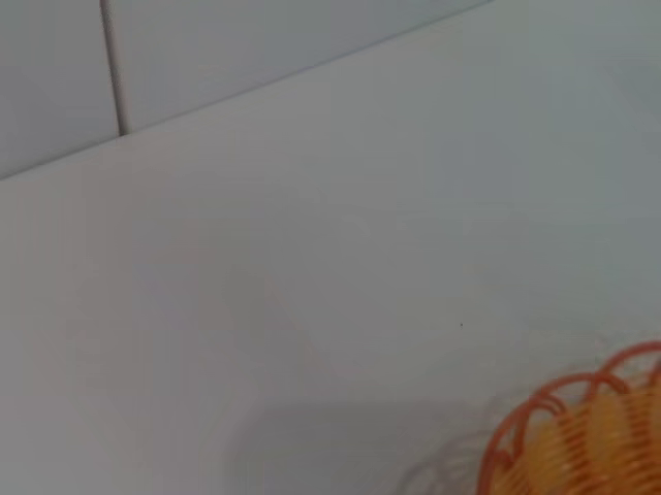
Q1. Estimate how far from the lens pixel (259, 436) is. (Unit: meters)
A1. 0.243 m

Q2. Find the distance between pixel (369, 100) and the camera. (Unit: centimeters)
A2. 41.0 cm

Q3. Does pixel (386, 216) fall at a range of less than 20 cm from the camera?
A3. no

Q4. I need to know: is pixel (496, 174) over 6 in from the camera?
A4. yes

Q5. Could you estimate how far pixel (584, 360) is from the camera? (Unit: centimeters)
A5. 27.9 cm

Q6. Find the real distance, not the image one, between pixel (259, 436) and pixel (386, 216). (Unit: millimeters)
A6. 142 mm

